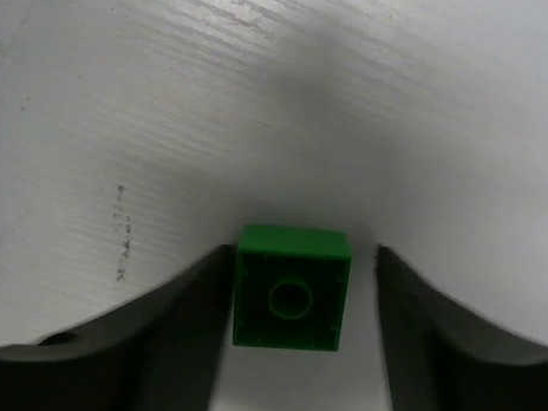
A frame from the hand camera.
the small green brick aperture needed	3.2 centimetres
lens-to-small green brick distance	13.5 centimetres
